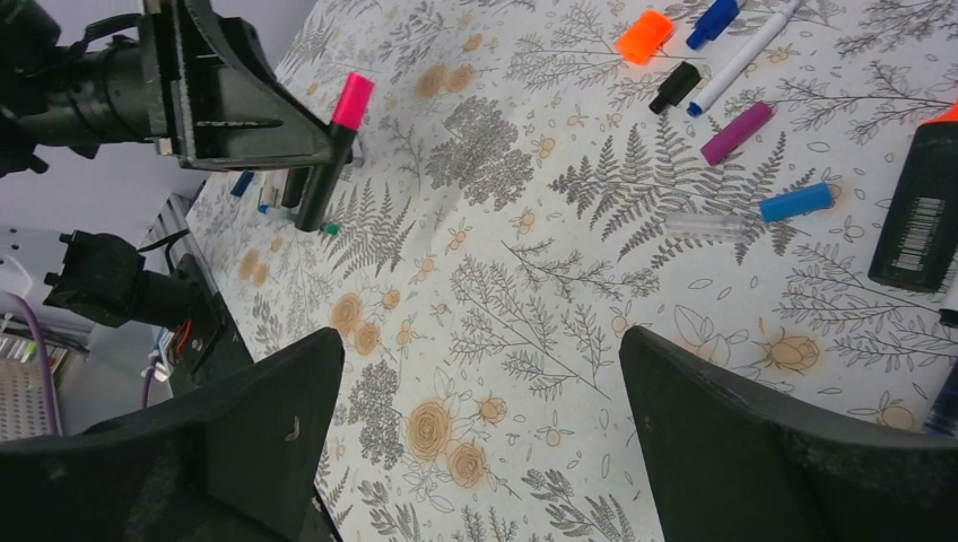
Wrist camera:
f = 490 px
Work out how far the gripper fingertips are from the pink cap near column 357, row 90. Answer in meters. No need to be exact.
0.21 meters
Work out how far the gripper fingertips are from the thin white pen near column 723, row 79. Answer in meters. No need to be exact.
0.24 meters
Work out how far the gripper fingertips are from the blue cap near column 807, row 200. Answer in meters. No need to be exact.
0.19 meters
